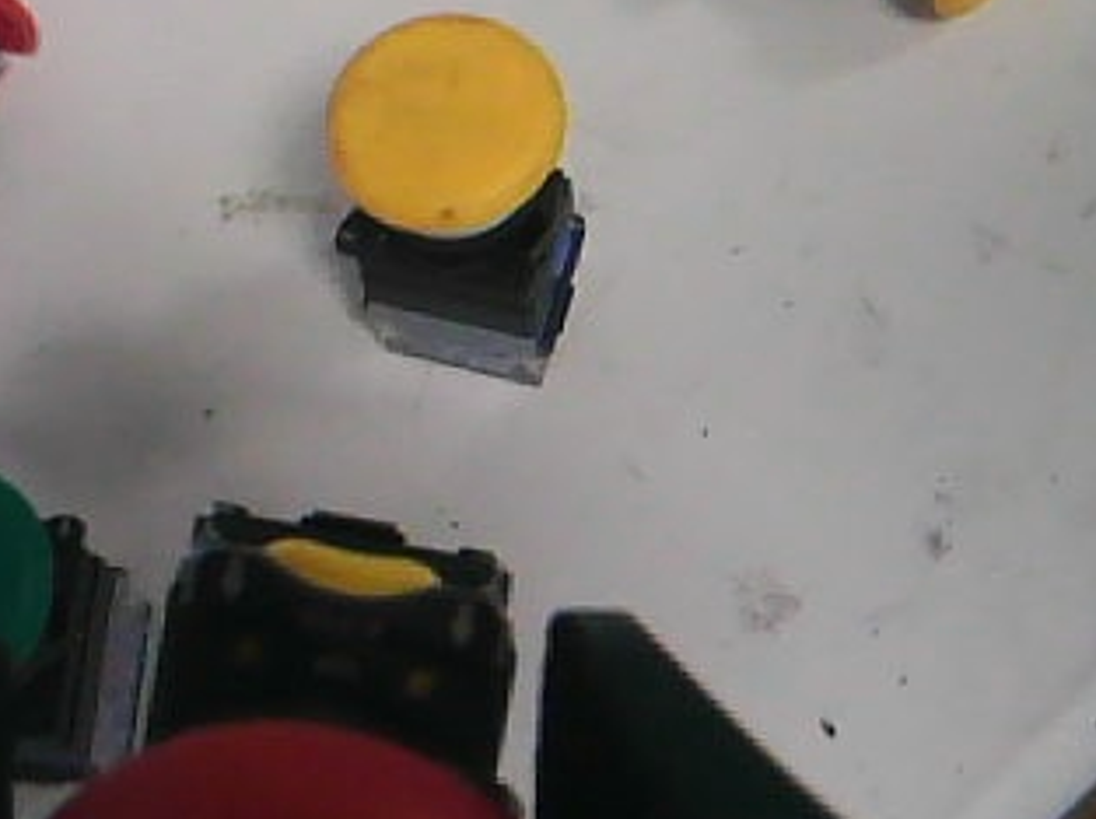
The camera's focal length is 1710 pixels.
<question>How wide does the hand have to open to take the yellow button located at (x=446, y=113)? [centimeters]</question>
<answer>3.4</answer>
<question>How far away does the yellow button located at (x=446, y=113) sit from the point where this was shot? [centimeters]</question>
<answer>25.2</answer>
